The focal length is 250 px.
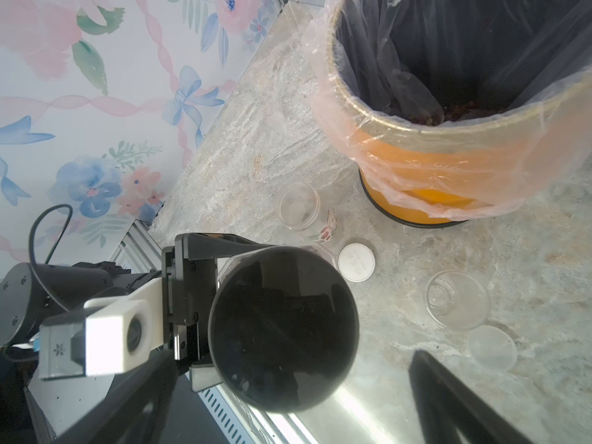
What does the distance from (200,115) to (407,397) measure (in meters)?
0.75

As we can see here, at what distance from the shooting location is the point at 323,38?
0.24 metres

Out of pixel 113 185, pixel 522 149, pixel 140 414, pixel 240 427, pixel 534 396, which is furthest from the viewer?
pixel 113 185

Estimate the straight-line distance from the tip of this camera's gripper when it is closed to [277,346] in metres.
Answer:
0.04

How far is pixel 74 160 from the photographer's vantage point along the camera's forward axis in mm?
537

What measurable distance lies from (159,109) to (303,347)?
0.66m

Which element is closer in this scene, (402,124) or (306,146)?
(402,124)

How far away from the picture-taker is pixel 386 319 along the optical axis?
407mm

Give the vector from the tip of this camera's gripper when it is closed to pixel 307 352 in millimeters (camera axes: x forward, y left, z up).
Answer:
(41, -6, -16)

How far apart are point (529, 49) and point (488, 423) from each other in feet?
1.14

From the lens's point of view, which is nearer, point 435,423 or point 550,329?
point 435,423

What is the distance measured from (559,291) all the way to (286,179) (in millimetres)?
464

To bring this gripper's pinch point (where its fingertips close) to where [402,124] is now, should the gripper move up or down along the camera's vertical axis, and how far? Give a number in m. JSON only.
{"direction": "up", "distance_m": 0.121}

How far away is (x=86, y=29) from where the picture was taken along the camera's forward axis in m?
0.46

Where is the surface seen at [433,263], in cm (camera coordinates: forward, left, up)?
(40.1, -22.1, -6.2)

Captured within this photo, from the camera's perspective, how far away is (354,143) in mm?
225

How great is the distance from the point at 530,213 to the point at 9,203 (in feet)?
3.06

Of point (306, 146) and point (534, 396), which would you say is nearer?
point (534, 396)

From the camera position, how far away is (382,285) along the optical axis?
42.1cm

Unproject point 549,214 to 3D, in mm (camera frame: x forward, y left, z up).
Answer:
(361, -368, 10)

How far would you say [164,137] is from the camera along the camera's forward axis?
2.119 ft

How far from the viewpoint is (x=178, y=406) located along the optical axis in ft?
1.67

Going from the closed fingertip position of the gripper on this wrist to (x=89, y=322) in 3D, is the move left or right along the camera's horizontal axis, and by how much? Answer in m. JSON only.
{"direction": "left", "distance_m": 0.118}

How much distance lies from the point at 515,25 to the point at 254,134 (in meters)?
0.48

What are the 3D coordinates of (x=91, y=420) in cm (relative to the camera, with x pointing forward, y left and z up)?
(6.3, 5.2, -4.7)

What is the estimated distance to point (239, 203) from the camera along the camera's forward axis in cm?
57.3

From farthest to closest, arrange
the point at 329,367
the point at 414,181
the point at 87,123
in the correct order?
the point at 87,123
the point at 414,181
the point at 329,367
